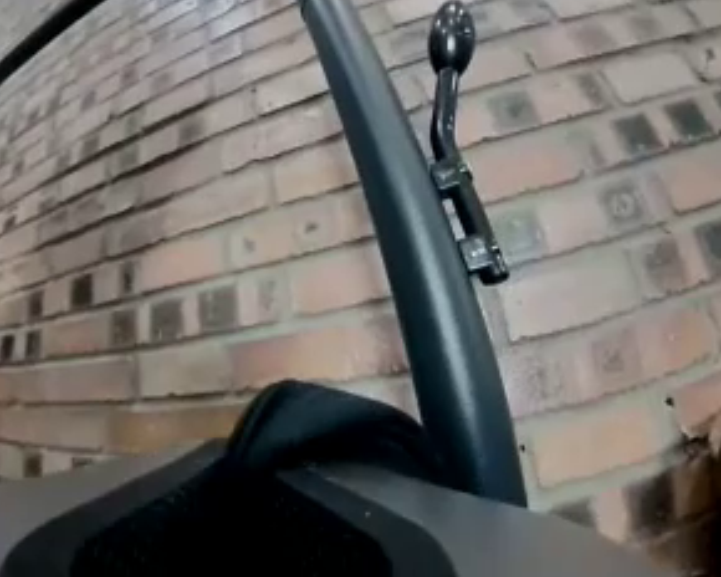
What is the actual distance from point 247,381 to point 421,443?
0.912 feet

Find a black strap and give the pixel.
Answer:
(307, 436)

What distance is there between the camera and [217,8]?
0.484 m

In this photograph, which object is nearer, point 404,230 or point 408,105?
point 404,230

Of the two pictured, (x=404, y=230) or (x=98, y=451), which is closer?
(x=404, y=230)

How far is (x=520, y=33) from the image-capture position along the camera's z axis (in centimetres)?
38.6

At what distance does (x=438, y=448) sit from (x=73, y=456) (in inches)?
19.16

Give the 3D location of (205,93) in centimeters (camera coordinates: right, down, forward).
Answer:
(-20.5, -27.2, 44.7)

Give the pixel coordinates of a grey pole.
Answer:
(406, 249)

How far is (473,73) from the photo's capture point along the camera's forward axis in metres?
0.386

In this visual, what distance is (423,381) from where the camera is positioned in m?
0.125

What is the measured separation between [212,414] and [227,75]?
0.438 m

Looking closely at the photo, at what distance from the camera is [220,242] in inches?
15.65

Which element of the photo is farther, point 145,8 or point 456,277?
point 145,8

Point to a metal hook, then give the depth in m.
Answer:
(443, 143), 0.132 m

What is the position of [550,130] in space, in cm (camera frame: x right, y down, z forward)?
(19.8, -15.0, 36.1)

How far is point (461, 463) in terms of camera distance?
119mm

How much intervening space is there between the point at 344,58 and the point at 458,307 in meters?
0.107

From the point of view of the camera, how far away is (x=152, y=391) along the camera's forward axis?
0.375m

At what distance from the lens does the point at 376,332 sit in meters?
0.353
